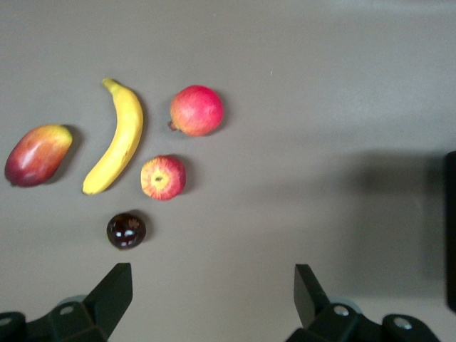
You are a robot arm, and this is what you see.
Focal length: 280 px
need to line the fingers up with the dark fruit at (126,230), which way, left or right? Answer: left
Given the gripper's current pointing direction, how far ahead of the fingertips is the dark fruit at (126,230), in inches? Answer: ~10.4 in
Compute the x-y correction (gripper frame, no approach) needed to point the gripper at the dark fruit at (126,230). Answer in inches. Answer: 6.0 in left, 2.0 in down
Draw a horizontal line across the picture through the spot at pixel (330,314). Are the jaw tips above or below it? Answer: above
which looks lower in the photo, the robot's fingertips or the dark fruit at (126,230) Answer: the robot's fingertips
